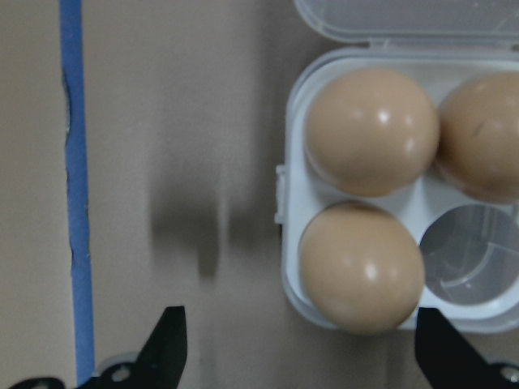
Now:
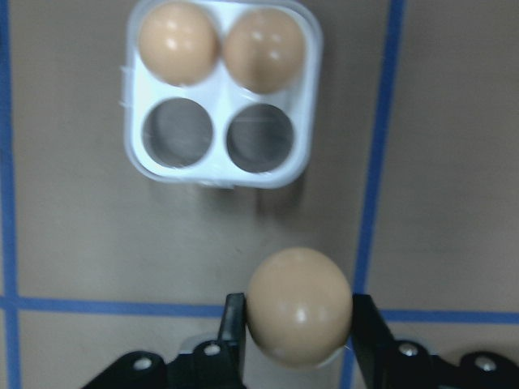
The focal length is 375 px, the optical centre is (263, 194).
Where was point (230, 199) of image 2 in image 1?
hidden
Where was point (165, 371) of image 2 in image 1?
on the gripper
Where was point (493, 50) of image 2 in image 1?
out of view
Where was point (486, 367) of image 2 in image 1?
on the gripper
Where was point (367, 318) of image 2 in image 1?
on the gripper
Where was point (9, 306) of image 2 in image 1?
out of view
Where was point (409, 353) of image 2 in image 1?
on the gripper
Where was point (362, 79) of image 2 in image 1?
out of view
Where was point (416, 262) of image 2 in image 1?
out of view
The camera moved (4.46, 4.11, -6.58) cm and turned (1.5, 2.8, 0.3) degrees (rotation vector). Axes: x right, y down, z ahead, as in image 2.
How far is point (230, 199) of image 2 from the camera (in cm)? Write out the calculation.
Same point in image 1: hidden, so can't triangulate
Estimated depth ≈ 24.6 cm
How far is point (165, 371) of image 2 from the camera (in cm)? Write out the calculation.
Same point in image 1: it moves with the camera, so can't triangulate
Estimated depth ≈ 10.6 cm
